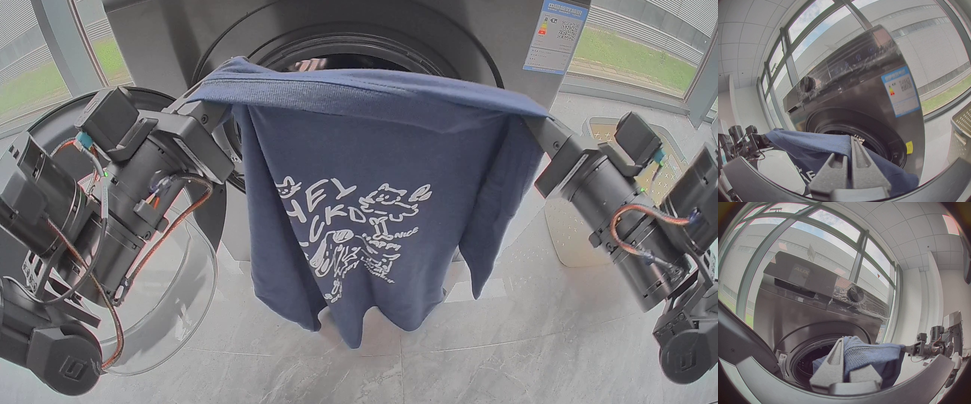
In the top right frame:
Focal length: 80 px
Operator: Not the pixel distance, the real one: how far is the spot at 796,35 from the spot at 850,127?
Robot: roughly 188.8 centimeters
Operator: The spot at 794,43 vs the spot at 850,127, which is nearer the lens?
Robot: the spot at 850,127
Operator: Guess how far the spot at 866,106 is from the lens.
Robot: roughly 20.4 centimeters
